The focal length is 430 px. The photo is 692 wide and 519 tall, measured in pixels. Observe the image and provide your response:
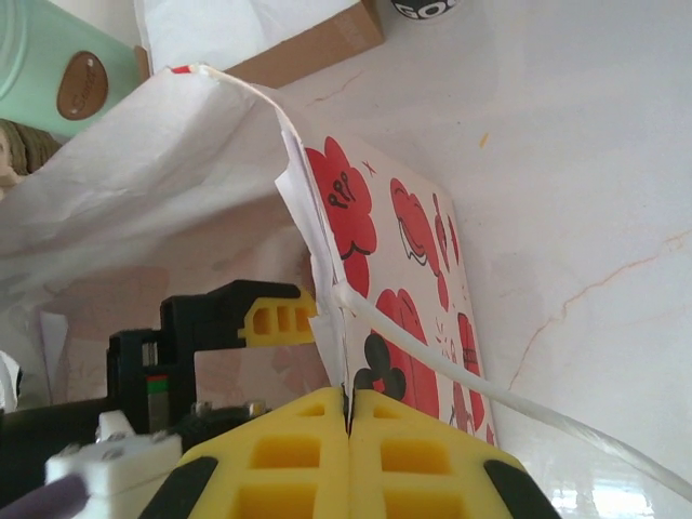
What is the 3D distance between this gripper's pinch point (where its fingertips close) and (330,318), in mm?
21

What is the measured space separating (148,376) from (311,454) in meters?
0.088

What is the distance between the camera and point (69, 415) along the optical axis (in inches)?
5.37

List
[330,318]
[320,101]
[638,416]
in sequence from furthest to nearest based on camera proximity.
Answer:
[320,101], [638,416], [330,318]

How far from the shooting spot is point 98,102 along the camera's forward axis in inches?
14.44

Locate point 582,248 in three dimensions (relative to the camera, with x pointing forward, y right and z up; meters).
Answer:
(0.294, 0.166, 0.008)

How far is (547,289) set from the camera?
0.302m

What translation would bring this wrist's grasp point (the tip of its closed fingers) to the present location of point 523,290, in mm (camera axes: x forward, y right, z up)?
(213, 129, 11)

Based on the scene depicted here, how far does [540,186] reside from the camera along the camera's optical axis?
304 mm

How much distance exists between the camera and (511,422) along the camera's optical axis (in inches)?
12.14

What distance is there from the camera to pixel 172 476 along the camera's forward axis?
60 millimetres

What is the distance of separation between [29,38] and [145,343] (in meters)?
0.297

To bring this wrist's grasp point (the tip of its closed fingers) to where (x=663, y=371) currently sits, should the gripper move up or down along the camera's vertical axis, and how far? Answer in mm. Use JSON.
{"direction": "down", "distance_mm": 40}

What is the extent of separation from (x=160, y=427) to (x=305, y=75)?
320mm

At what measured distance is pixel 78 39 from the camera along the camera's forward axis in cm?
34.2

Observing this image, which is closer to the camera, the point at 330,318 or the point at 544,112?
the point at 330,318

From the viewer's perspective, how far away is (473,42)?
323 millimetres

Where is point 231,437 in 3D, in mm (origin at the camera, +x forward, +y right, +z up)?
(70, -19, -30)

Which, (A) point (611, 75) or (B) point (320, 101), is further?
(B) point (320, 101)

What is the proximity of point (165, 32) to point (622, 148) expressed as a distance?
1.245 feet

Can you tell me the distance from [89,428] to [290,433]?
0.100 meters

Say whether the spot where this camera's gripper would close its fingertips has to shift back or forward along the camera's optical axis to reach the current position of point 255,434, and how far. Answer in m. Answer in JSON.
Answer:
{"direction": "back", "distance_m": 0.022}

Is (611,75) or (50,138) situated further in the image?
(50,138)

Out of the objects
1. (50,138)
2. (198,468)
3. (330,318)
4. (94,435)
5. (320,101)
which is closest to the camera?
(198,468)

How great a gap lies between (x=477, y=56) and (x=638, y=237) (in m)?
0.174

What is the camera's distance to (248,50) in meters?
0.337

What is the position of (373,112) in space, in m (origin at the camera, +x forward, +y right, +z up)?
(0.351, 0.025, 0.121)
